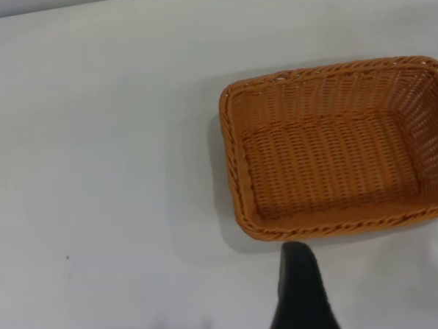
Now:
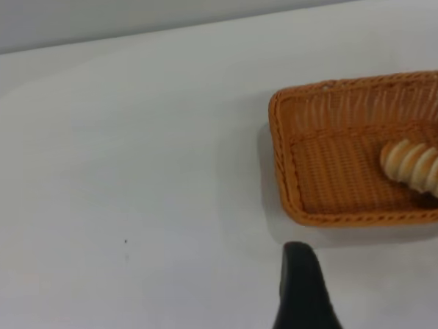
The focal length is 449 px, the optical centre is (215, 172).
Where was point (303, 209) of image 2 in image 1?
[258, 212]
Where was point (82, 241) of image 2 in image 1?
[16, 258]
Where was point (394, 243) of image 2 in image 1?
[350, 242]
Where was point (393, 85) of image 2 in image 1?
[350, 73]
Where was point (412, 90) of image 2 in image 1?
[370, 78]
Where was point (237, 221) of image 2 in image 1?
[189, 227]
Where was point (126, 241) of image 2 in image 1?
[65, 255]
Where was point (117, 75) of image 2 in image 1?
[44, 59]
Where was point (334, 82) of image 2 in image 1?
[289, 73]
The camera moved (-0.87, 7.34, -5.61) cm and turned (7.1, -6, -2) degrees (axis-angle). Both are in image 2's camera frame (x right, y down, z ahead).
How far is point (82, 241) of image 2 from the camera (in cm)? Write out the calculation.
Same point in image 1: (16, 258)
Lens distortion: small
With the camera's turn undone = (16, 258) rotated by (-7.1, 6, 2) degrees = (61, 306)
Shift in y = 306 - 241 = 65 px
Pixels from centre = 306 - 172 = 134 px
Depth = (focal length * move down - pixels from centre * move ahead) / shift = (449 * 7.34 - 134 * (-5.61)) / 65 = (3295.66 - (-751.74)) / 65 = 4047.4 / 65 = 62.3 cm
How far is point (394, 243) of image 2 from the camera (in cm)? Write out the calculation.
Same point in image 1: (350, 242)
Lens distortion: small
With the camera's turn undone = (350, 242) rotated by (-7.1, 6, 2) degrees = (404, 310)
Shift in y = 310 - 243 = 67 px
Pixels from centre = 310 - 172 = 138 px
Depth = (focal length * move down - pixels from centre * move ahead) / shift = (449 * 7.34 - 138 * (-5.61)) / 67 = (3295.66 - (-774.18)) / 67 = 4069.84 / 67 = 60.7 cm
